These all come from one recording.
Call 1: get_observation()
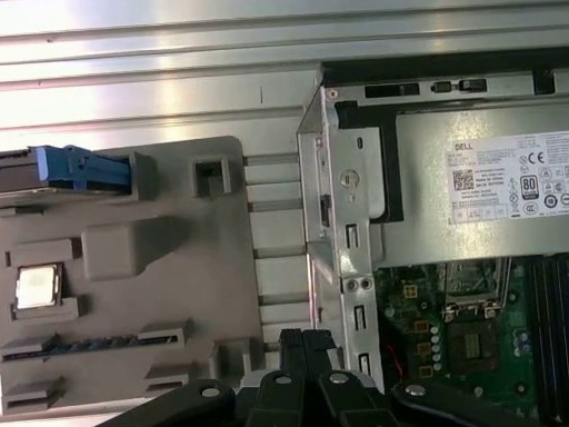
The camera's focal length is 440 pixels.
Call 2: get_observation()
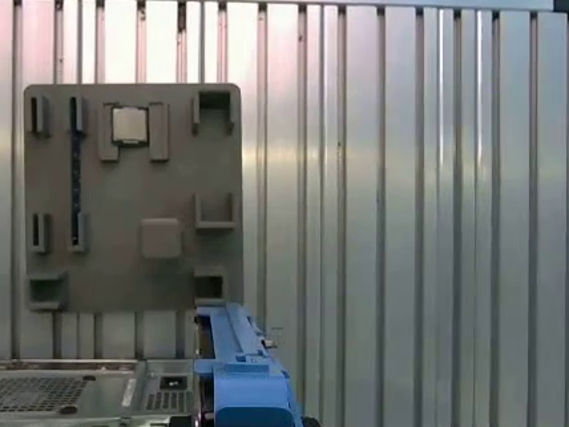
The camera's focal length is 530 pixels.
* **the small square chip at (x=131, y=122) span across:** 32 millimeters
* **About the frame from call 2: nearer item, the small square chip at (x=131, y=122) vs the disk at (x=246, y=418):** the disk
